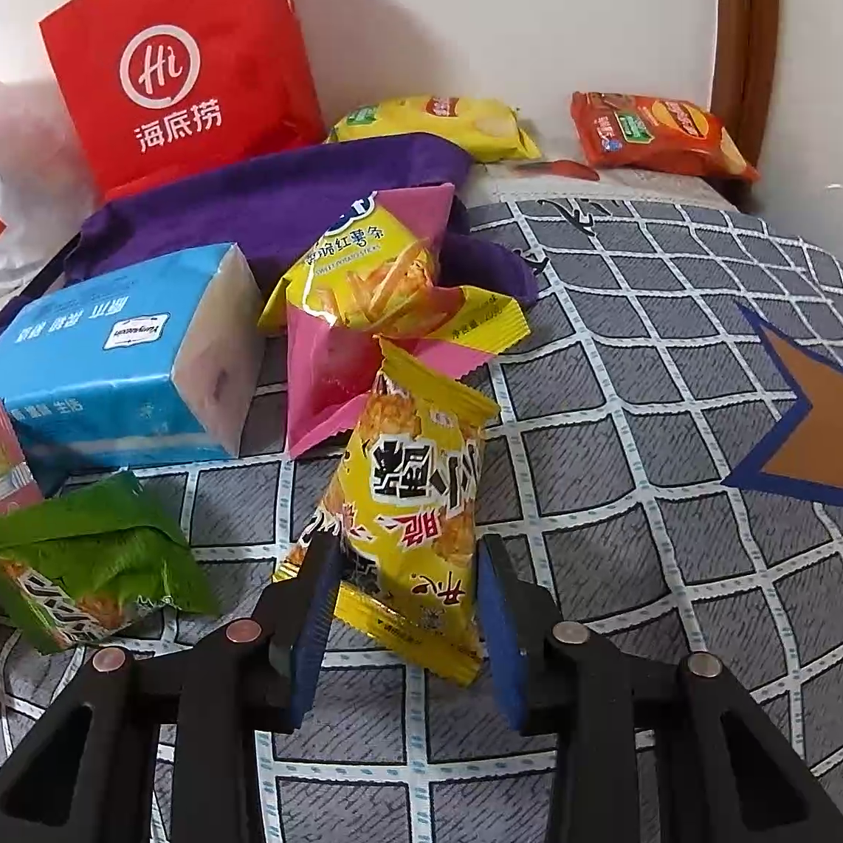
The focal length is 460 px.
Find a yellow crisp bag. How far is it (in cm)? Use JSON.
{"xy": [400, 499], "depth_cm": 10.7}
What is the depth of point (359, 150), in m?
0.32
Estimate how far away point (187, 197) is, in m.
0.34
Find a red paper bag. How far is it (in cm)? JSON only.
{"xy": [138, 82], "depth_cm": 25.8}
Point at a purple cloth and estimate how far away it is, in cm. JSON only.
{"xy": [273, 205], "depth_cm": 31.9}
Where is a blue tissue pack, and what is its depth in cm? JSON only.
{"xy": [133, 365], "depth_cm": 13.3}
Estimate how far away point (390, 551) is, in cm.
10.6
